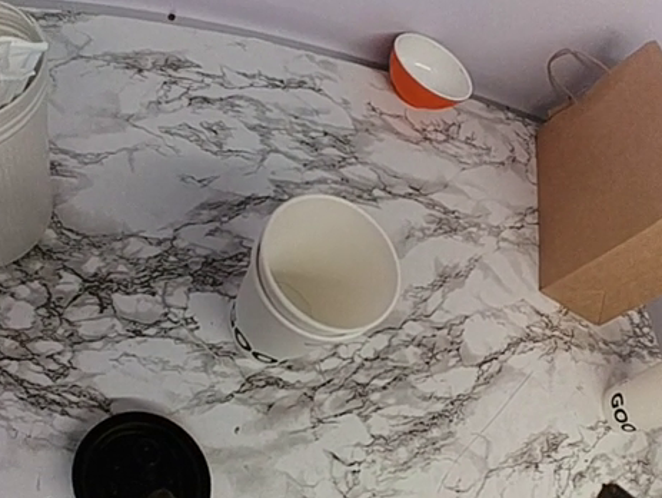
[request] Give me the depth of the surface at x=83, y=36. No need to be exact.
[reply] Maybe 43 cm.
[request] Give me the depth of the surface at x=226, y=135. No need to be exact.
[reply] Maybe 45 cm.
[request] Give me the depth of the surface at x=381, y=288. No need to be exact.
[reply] Maybe 30 cm.
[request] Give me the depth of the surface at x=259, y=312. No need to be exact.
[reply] Maybe 28 cm.
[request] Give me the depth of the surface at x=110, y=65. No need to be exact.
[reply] Maybe 43 cm.
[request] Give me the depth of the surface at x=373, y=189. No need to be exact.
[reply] Maybe 50 cm.
